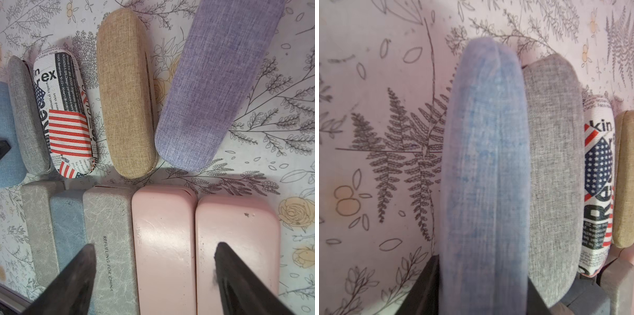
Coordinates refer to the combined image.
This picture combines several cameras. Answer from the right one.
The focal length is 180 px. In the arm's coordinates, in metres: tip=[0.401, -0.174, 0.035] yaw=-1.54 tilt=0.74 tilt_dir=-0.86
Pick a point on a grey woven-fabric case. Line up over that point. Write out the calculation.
Grey woven-fabric case: at (553, 177)
Spot straight below the gripper: (459, 245)
Gap right in the image ≈ 0.049 m
Gap up in the image ≈ 0.041 m
Image right, in the arm's axes = (cos(yaw), sin(yaw)) = (cos(-1.54), sin(-1.54)) = (0.031, -1.000)
Image up, in the arm's axes = (-sin(yaw), cos(yaw)) = (1.000, 0.031)
Move = gap right × image right + gap up × image up = 0.049 × (0.031, -1.000) + 0.041 × (1.000, 0.031) = (0.043, -0.048) m
New position = tip + move = (0.401, -0.174) + (0.043, -0.048) = (0.444, -0.222) m
Distance to move = √(0.043² + (-0.048)²) = 0.064 m
Lined up to begin with (within 0.02 m)? 0.064 ≥ 0.02, so no
